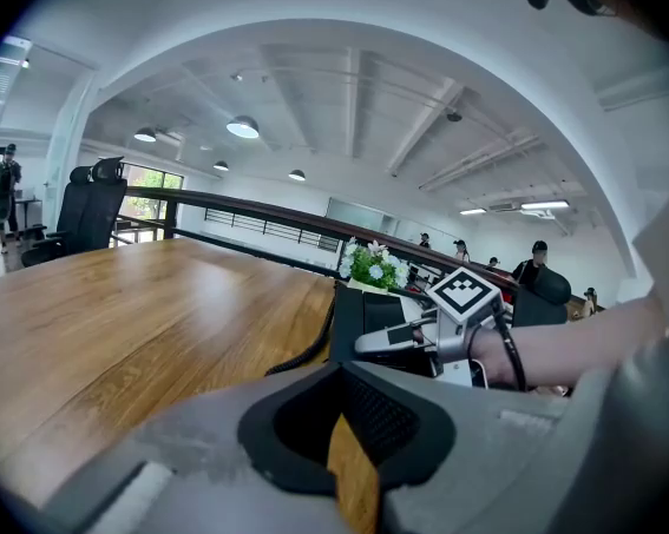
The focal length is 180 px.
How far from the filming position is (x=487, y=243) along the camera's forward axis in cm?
457.5

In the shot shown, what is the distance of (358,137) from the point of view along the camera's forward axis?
383.8 cm

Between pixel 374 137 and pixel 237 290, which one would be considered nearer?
pixel 237 290

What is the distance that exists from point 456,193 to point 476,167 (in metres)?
1.75

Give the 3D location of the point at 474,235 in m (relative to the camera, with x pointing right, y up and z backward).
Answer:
(4.824, 1.114, -5.199)

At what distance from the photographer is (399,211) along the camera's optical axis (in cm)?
500.2

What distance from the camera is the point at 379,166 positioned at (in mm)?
4758

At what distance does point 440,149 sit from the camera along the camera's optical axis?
3223 millimetres

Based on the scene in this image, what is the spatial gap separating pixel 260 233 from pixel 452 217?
5.98 meters

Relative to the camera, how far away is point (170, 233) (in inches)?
32.14

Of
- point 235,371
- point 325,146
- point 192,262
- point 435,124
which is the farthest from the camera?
point 325,146

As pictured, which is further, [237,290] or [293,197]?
[293,197]

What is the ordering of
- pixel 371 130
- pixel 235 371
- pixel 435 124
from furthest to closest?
pixel 371 130 → pixel 435 124 → pixel 235 371

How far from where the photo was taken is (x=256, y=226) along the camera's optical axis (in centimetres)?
488.6

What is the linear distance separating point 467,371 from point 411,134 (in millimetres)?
4353

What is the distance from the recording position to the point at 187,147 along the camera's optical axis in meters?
3.42

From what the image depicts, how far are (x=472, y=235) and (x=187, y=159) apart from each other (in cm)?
898.5

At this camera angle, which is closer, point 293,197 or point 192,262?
point 192,262

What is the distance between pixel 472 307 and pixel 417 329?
72 mm

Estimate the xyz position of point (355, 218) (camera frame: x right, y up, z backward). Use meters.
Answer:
(0.607, 1.384, -4.980)

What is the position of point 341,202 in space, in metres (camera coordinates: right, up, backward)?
(0.203, 1.843, -4.890)

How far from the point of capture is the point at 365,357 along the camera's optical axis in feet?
0.76

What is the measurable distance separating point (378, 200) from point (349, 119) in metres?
2.38
